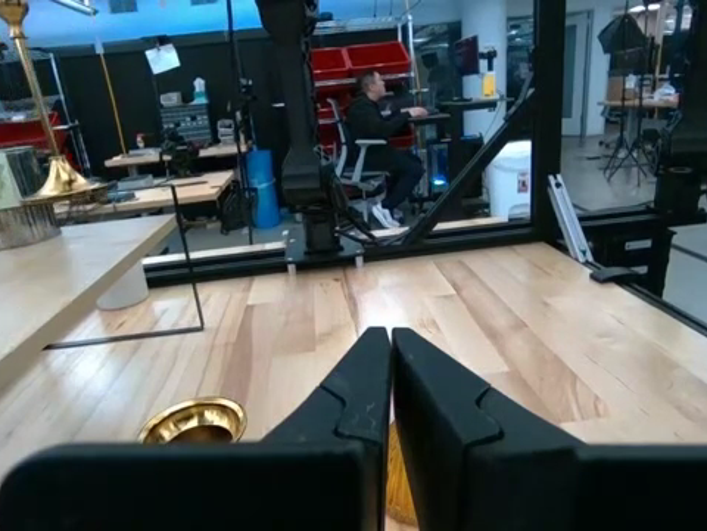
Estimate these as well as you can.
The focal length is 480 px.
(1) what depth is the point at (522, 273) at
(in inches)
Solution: 26.3 inches
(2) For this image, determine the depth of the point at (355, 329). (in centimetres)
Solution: 55.0 centimetres
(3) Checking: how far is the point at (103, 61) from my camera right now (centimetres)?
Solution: 433.2 centimetres
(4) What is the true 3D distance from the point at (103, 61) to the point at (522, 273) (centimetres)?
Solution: 483.7 centimetres
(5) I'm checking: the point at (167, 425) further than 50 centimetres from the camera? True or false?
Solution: false
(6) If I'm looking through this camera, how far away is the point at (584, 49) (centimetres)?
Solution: 397.5 centimetres
